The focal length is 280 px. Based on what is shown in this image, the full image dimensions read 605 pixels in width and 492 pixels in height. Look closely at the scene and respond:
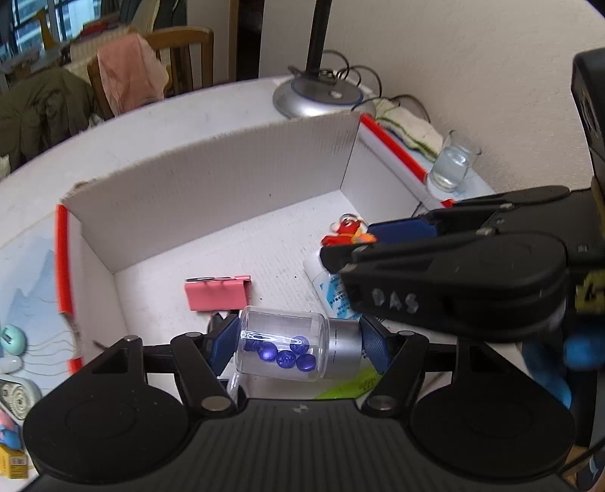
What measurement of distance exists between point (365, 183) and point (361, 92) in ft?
0.847

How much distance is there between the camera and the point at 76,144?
0.338m

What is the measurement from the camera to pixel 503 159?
0.405 meters

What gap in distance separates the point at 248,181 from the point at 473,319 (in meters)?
0.223

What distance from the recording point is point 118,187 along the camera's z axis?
177mm

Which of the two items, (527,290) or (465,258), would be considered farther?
(465,258)

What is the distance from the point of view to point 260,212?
0.292 meters

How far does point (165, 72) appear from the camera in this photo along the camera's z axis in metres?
0.769

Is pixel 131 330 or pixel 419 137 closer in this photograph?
pixel 131 330

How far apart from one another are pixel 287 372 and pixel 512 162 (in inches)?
20.60

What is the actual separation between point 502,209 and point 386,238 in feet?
0.275

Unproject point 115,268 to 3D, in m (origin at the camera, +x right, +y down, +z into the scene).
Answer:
(-0.178, 0.015, 0.233)

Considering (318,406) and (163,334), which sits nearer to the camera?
(318,406)

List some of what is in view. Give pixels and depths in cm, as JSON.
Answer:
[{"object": "white box", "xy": [212, 178], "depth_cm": 22.5}, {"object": "pink clip", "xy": [216, 295], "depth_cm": 21.4}]

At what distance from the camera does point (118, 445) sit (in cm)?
3.9

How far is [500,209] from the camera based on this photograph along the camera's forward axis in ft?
0.391

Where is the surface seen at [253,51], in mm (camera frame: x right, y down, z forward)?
(-488, -2119, 2413)

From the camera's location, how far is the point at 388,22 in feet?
1.443
